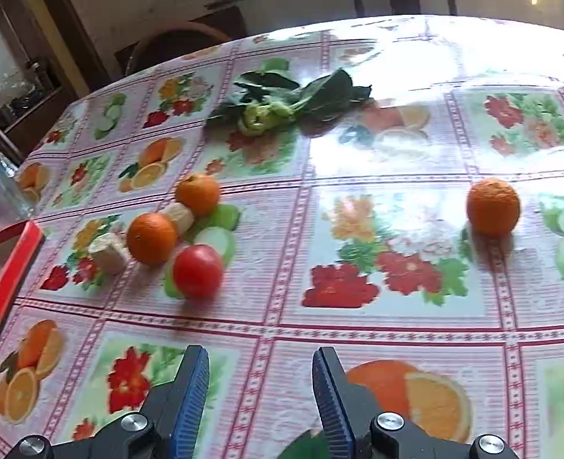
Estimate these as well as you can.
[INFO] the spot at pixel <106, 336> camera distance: 8.0 inches
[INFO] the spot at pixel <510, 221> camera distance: 6.6 inches
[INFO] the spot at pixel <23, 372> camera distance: 7.7 inches
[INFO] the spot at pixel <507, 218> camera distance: 6.5 inches
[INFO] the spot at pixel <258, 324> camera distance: 7.2 inches
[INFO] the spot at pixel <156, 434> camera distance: 2.7 inches
